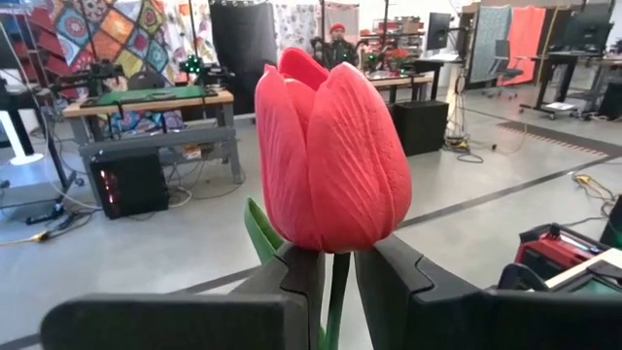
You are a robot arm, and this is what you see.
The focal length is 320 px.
The range from the camera to the red flower at 330,155 is 0.08 metres.
The range from the camera to the spot at pixel 505,123 is 4.65 metres.
The range from the camera to the spot at pixel 207,227 is 2.38 metres.
The range from the camera to the spot at pixel 231,211 is 2.58 metres.
The range from the camera to the spot at pixel 470,261 is 1.99 metres.
The range from the camera to the spot at pixel 216,112 is 2.92 metres.
The image puts the spot at pixel 386,331 at a depth of 0.07 metres.
